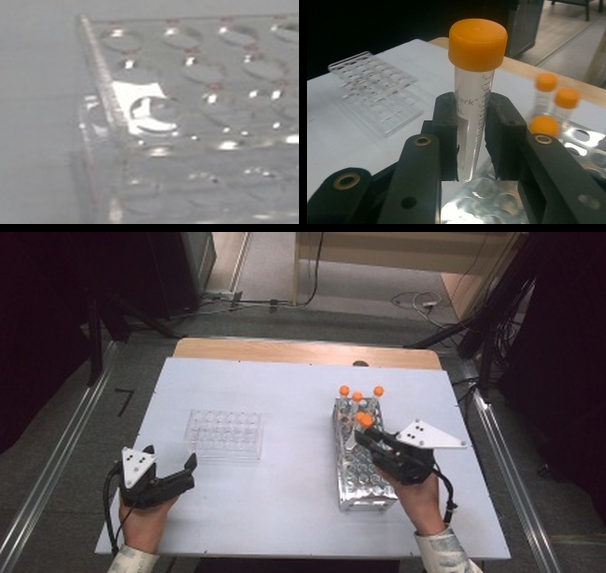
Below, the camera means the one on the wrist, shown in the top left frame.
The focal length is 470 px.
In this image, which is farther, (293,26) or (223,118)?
(293,26)

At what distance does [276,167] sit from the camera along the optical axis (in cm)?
16.6

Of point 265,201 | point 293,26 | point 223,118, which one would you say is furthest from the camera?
point 293,26

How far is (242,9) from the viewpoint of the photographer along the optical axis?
38.8 cm

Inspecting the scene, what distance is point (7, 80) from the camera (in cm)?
27.6

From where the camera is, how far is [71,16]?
1.143ft

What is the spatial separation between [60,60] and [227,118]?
173 mm

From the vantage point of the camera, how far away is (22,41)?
1.029 ft

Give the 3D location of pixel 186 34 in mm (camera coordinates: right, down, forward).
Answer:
(14, -30, 194)

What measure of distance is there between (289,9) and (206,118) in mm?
276

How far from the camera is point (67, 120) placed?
0.252 meters

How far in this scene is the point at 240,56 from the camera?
0.185 metres

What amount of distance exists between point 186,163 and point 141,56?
0.045m

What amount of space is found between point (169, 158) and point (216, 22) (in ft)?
0.261

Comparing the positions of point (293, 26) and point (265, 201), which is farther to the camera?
point (293, 26)

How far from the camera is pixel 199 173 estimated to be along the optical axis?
0.530ft

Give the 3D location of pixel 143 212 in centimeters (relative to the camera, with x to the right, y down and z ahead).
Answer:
(-0.2, 3.6, 16.6)

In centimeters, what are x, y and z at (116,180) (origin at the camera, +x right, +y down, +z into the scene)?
(-1.0, 2.1, 14.4)

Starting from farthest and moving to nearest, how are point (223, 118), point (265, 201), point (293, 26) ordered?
point (293, 26), point (265, 201), point (223, 118)

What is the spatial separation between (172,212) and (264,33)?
84mm

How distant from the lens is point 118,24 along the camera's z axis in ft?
0.630
